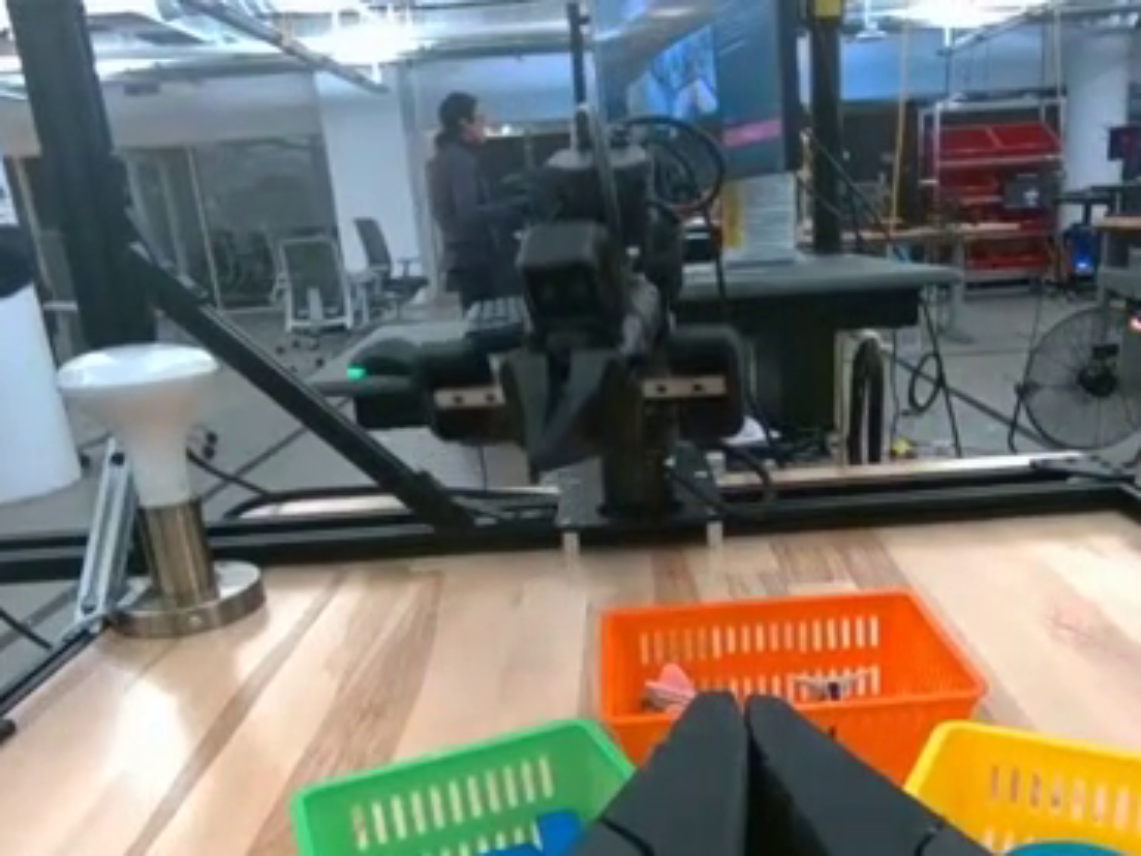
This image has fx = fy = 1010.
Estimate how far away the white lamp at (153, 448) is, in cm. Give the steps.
Actual size ~ 18.2 cm
Edges: (132, 346), (191, 632)
Apparent size = sqrt((191 - 132)**2 + (632 - 346)**2) = 292 px
Distance from the camera = focal length * actual size / apparent size = 1010 * 18.2 / 292 = 63.0 cm
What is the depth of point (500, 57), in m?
3.82
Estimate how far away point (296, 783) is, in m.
0.47
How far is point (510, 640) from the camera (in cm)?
60.5
